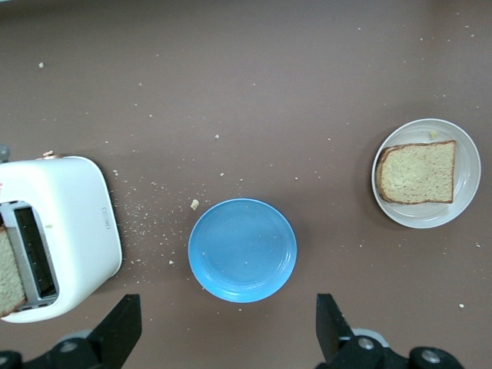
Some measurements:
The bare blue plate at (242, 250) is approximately 20 cm in width.
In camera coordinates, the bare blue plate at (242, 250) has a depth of 56 cm.
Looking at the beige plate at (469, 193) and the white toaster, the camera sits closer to the white toaster.
